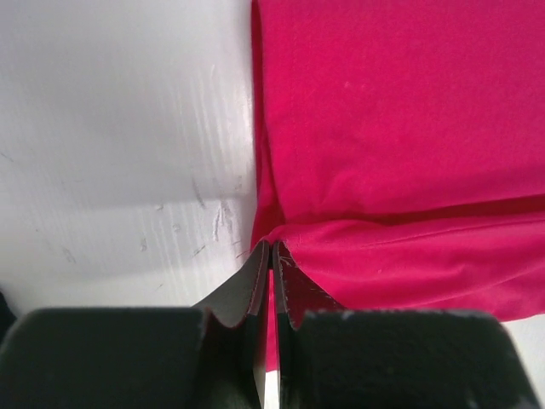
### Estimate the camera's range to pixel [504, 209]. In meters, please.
0.192 m

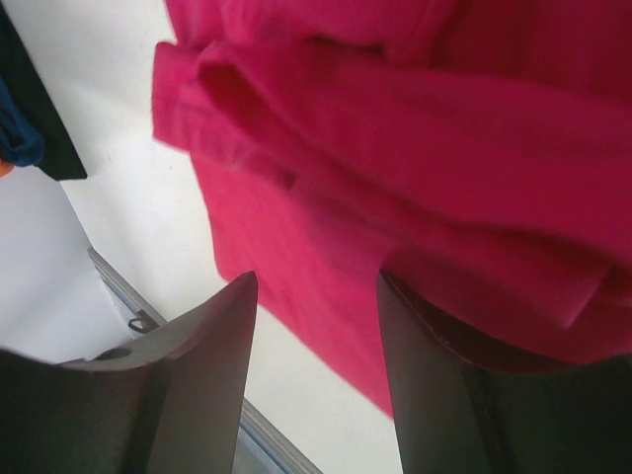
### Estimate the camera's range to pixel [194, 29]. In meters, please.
0.171 m

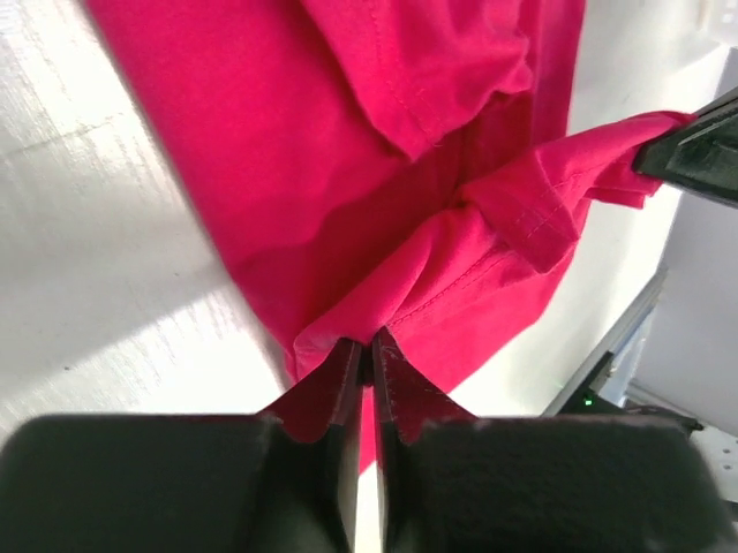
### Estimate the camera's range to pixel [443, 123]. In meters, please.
0.174 m

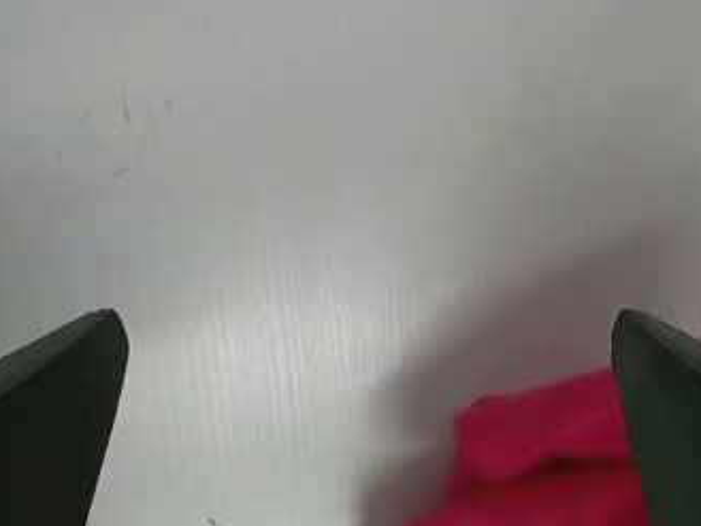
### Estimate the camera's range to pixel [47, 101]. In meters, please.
0.394 m

